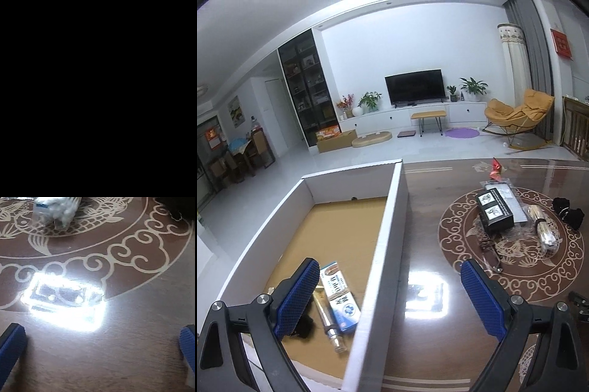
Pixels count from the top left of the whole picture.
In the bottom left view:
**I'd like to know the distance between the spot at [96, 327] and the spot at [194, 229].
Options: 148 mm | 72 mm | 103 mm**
148 mm

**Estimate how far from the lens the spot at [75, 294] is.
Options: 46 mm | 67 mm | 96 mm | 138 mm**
138 mm

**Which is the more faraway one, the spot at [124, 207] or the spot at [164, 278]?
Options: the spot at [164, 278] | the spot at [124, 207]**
the spot at [124, 207]

